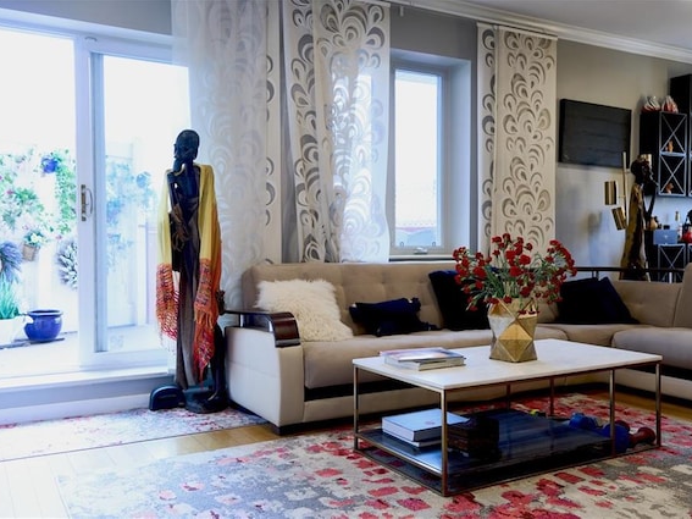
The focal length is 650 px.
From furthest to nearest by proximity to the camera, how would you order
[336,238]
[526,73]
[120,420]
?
[526,73]
[336,238]
[120,420]

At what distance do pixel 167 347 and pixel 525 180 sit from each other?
9.89 feet

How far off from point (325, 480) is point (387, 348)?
38.7 inches

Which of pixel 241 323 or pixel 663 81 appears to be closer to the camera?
pixel 241 323

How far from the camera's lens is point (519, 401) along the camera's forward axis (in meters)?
3.88

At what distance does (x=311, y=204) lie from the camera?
426 centimetres

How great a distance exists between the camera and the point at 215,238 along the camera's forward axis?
3.72 metres

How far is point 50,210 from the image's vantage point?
4057 millimetres

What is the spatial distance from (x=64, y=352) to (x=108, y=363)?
57 centimetres

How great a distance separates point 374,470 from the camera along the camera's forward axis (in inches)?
105

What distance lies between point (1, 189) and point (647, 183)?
4829mm

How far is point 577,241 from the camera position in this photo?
5.53 meters

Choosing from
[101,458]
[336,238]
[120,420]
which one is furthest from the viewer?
[336,238]

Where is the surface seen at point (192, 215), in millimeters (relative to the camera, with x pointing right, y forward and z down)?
(-885, 3728, -253)

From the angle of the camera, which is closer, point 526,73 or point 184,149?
point 184,149

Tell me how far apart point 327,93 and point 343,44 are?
36 cm

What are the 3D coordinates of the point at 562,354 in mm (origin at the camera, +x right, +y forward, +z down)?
(998, 3003, 440)

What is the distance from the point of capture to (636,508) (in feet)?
7.48

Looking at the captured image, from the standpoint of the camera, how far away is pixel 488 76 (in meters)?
4.97

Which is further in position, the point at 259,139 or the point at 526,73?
the point at 526,73

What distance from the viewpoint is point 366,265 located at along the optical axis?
417 cm

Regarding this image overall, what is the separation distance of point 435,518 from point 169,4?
10.7 ft

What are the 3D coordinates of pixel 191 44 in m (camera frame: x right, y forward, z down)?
(-0.92, 3.84, -1.27)
